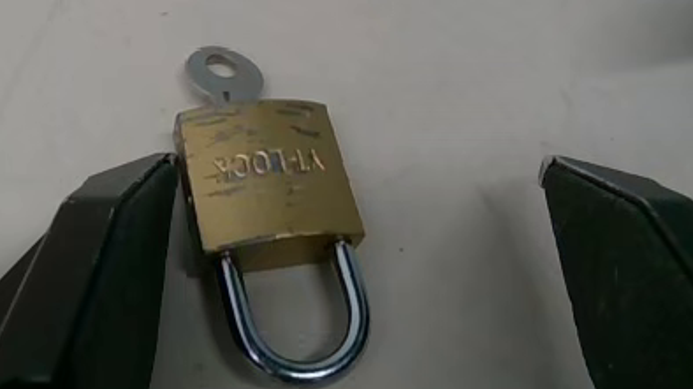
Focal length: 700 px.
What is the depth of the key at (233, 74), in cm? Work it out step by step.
True size ≈ 1.2 cm
Opposite edges: (187, 74), (261, 74)
Apparent size = 261 − 187 = 74 px
Distance from the camera = focal length × true size ÷ apparent size = 700 × 1.2 ÷ 74 = 11.4 cm
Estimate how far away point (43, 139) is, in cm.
10.2
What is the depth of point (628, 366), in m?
0.079
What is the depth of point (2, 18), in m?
0.113
